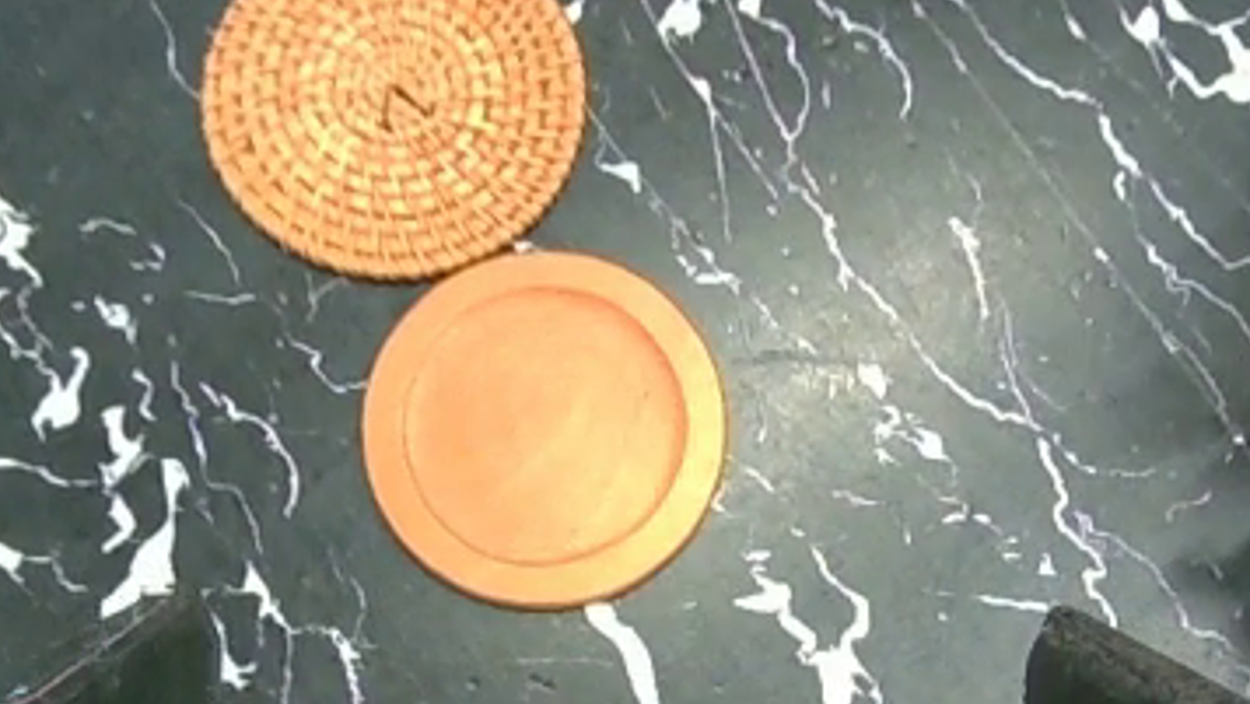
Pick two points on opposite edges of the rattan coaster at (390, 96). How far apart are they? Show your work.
Actual span ≈ 10.1 cm
Opposite edges: (228, 3), (557, 195)
Span in the image = √((557 − 228)² + (195 − 3)²) = 381 px
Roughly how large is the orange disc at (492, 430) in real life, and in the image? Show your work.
Actual span ≈ 8.9 cm
Opposite edges: (362, 430), (723, 430)
Span in the image = 723 − 362 = 361 px
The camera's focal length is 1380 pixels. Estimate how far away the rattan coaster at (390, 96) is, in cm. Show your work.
Depth = focal length × actual span / span in the image = 1380 × 10.1 / 381 = 36.6 cm
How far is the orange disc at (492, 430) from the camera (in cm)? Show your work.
Depth = focal length × actual span / span in the image = 1380 × 8.9 / 361 = 34.0 cm
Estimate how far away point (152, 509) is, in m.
0.340
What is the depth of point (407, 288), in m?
0.351
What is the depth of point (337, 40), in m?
0.355
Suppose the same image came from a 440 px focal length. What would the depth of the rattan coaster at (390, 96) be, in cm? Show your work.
Depth = focal length × actual span / span in the image = 440 × 10.1 / 381 = 11.7 cm
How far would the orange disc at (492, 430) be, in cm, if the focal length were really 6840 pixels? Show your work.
Depth = focal length × actual span / span in the image = 6840 × 8.9 / 361 = 168.6 cm
